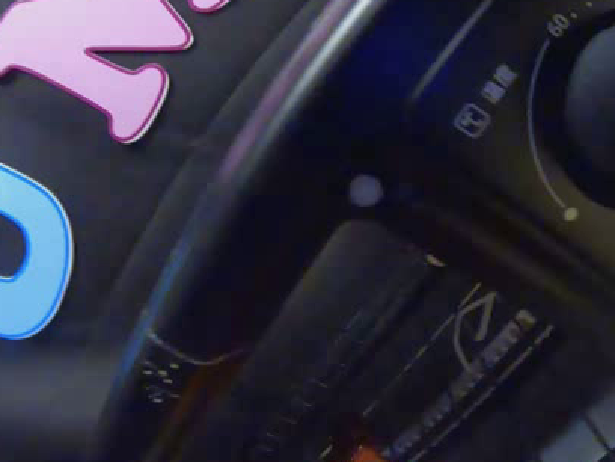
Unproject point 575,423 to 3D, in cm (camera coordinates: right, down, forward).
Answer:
(10.9, 8.9, 16.7)

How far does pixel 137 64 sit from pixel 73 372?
1.677 ft

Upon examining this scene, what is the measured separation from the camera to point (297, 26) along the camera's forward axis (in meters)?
0.557

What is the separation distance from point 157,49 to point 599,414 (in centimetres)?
61.1

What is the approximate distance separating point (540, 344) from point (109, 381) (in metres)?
0.664

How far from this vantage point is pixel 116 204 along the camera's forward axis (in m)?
0.618

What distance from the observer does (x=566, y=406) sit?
17.3 centimetres

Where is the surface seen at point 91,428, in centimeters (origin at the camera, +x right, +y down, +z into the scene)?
(-36.1, 35.0, 68.5)

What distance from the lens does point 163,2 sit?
0.540 m

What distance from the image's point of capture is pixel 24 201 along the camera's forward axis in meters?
0.606

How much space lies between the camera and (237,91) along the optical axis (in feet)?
1.910

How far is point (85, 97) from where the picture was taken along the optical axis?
0.573 m

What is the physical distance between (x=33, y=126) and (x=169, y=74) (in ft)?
0.666

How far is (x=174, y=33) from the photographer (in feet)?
1.821

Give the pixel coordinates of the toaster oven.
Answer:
[351, 165]
